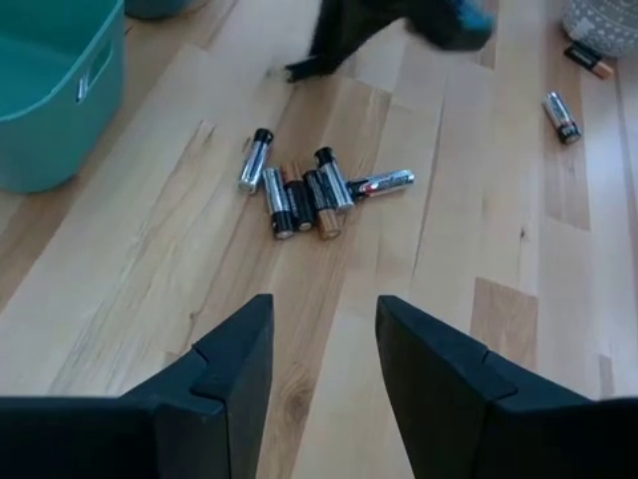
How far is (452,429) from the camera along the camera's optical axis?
0.224 feet

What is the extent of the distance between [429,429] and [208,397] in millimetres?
40

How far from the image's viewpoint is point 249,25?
37.0 centimetres

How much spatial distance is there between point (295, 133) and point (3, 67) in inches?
8.40

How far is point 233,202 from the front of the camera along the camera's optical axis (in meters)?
0.28

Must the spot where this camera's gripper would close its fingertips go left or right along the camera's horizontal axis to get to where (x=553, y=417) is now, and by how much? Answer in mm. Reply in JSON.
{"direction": "right", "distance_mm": 23}

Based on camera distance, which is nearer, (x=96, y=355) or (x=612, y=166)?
(x=96, y=355)

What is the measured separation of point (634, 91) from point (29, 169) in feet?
1.75

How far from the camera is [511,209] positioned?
338mm

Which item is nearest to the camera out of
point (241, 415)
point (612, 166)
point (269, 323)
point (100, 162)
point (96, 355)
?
point (241, 415)

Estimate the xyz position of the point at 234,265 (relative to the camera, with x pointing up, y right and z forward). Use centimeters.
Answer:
(-1.6, -5.3, 26.3)

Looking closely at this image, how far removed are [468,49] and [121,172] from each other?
22.9cm

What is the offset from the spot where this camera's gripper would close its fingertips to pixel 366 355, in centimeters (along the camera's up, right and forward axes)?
(-4.9, 2.5, 14.7)

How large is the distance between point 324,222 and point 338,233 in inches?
0.53

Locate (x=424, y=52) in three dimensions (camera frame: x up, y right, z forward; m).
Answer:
(0.173, 0.097, 0.406)

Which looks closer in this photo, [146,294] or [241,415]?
[241,415]

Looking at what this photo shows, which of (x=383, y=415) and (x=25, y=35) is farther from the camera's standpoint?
(x=25, y=35)

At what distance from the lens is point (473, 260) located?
308mm

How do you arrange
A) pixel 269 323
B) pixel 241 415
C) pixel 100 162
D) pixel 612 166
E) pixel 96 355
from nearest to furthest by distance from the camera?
pixel 241 415, pixel 269 323, pixel 96 355, pixel 100 162, pixel 612 166

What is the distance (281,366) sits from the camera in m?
0.24

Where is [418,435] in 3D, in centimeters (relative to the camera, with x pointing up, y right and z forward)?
(-3.7, 1.8, 8.1)

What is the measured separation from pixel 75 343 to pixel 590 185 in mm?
399

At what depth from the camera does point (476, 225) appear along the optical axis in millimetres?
323

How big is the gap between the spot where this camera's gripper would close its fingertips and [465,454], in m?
0.05

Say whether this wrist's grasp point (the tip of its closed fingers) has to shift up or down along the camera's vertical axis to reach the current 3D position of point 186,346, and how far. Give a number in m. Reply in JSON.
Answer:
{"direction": "down", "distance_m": 0.039}

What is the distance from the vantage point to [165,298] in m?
0.24

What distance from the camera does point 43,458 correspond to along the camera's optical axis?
0.04 m
